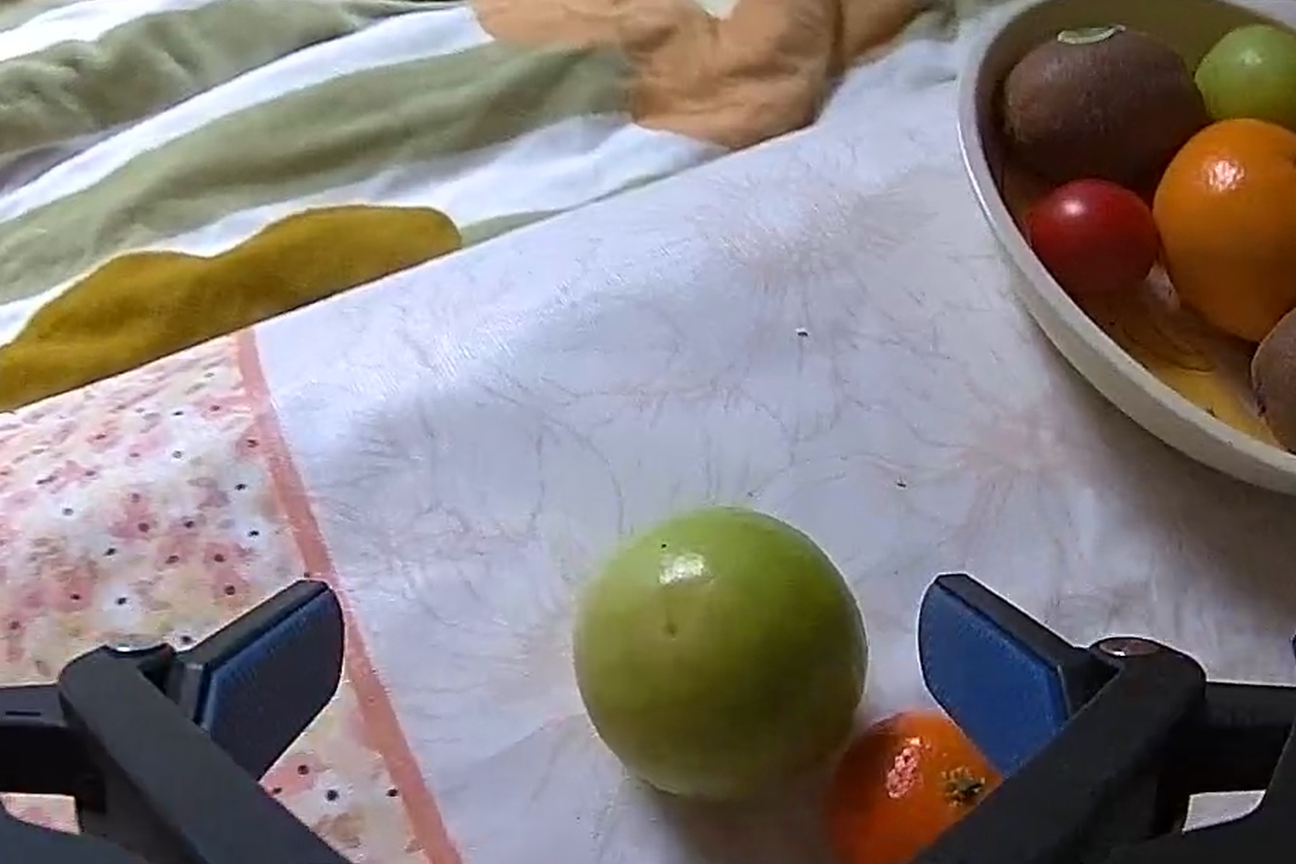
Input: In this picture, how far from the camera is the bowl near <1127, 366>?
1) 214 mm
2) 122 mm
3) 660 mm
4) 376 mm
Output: 1
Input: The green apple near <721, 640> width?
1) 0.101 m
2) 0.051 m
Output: 2
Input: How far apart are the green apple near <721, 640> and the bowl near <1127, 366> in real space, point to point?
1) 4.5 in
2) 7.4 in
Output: 1
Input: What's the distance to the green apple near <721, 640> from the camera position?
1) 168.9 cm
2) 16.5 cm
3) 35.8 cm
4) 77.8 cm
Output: 2
